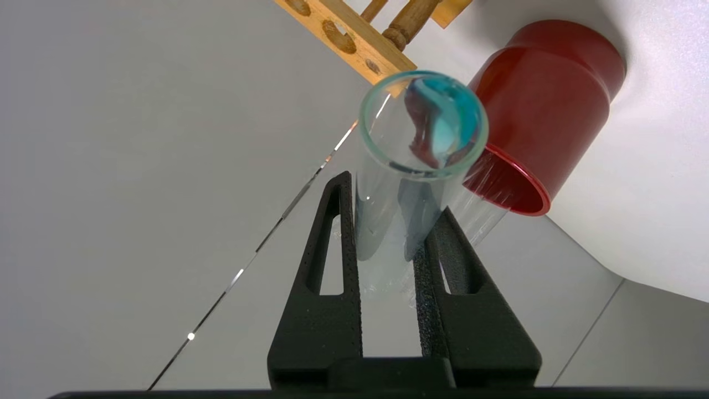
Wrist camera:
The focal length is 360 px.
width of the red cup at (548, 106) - 74 millimeters
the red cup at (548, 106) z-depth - 183 millimeters
